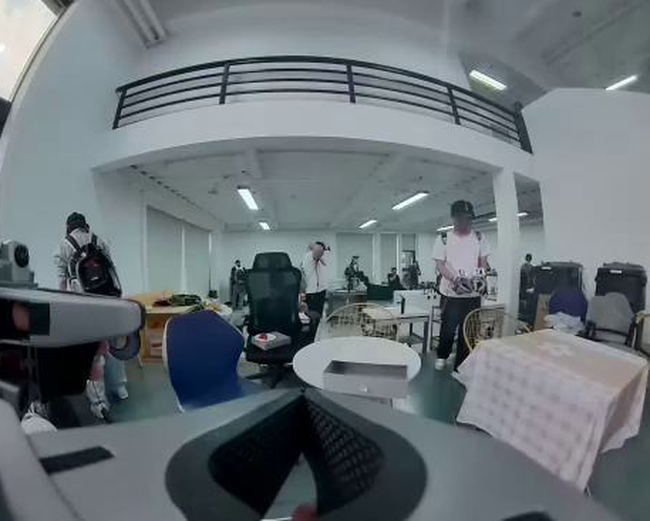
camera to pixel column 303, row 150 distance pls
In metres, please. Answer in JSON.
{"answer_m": 2.80}
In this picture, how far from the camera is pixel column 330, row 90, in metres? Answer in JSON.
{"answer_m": 2.26}
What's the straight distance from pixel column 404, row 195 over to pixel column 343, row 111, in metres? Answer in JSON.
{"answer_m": 3.11}
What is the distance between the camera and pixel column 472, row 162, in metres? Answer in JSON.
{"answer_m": 2.41}
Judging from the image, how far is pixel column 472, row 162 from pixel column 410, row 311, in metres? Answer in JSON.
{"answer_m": 2.05}
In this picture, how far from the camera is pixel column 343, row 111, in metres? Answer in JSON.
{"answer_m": 2.08}
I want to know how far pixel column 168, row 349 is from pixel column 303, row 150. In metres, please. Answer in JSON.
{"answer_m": 2.82}
